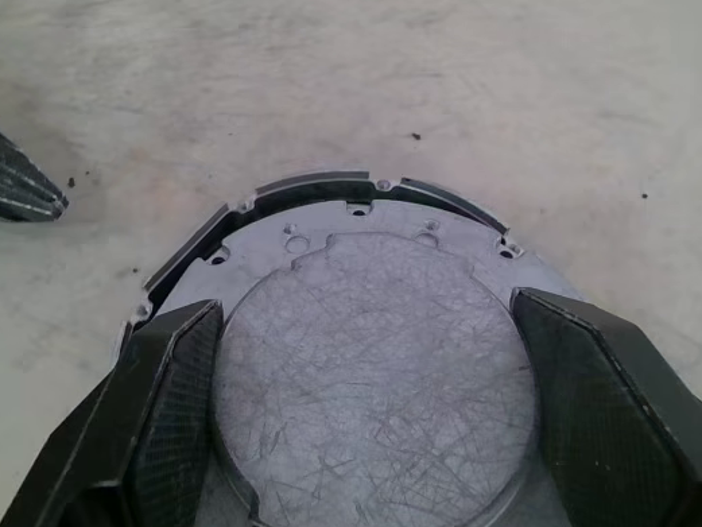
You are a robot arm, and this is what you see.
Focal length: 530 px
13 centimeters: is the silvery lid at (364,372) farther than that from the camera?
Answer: No.
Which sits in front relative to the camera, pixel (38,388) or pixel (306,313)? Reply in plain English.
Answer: Should be pixel (306,313).
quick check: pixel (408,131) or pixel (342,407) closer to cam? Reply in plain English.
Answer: Looks like pixel (342,407).
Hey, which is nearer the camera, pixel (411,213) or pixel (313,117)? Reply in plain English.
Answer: It's pixel (411,213).
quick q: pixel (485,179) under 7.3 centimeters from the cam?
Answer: No.
